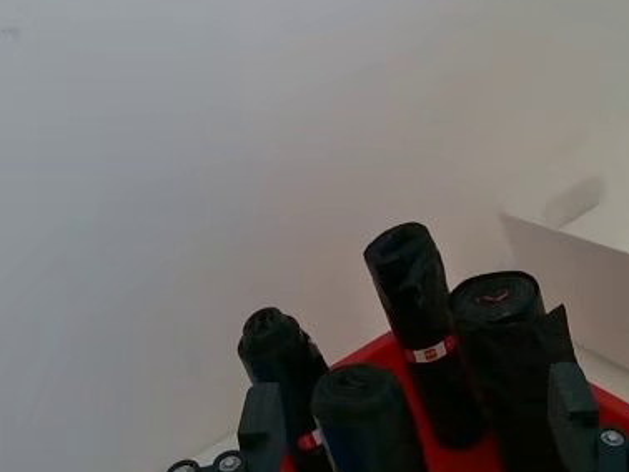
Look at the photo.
Question: Tell me which of the spot at pixel x=152, y=318 and the spot at pixel x=493, y=228 sits nearer to the lens.
Answer: the spot at pixel x=152, y=318

Question: Figure out the depth difference between the spot at pixel x=511, y=40 and the closer spot at pixel x=62, y=78
Answer: about 0.126 m

Question: Which object lies further away from the lens, the spot at pixel x=213, y=216 or the spot at pixel x=463, y=246?
Answer: the spot at pixel x=463, y=246

Question: How much distance separates the camera from the spot at pixel x=400, y=218?
Answer: about 0.585 m

Question: What's the distance between the spot at pixel x=400, y=218 and the spot at pixel x=62, y=78?
Answer: about 0.293 m

Question: What is the true 3D distance from the spot at pixel x=511, y=40 to the spot at pixel x=152, y=318?
Answer: about 0.394 m

